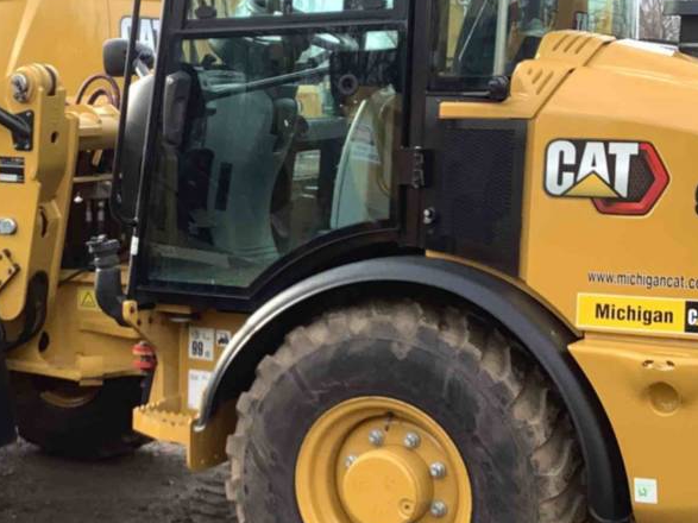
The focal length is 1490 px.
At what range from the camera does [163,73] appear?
4288mm

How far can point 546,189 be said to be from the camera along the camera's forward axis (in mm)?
3701

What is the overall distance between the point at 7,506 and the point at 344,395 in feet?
6.43

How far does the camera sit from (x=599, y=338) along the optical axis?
3.66 metres

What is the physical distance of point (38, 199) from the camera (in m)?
4.75

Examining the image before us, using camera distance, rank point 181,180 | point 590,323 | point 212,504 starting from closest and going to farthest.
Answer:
point 590,323
point 181,180
point 212,504

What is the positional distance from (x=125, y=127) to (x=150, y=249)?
41 cm

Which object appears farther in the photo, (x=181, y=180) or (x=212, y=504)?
(x=212, y=504)

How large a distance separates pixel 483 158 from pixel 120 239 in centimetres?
147

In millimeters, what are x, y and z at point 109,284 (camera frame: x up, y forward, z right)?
(-73, 4612, -748)

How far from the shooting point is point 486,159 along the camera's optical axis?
3.77 m

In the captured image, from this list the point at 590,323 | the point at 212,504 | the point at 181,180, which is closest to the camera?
the point at 590,323

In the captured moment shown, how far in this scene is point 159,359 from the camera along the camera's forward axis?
14.9 ft

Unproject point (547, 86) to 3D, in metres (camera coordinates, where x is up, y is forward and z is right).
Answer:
(0.43, 3.72, 0.48)

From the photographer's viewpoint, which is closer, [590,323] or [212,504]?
[590,323]

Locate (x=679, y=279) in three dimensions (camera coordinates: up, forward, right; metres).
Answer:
(-0.04, 3.58, 0.77)

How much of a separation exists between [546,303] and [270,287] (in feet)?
2.79

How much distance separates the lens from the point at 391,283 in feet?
12.7

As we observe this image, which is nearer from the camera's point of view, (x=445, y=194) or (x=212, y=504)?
(x=445, y=194)

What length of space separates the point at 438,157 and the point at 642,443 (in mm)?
869

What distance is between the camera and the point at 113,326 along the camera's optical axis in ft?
16.0

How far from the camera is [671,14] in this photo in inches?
160

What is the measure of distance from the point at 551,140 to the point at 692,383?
2.19ft
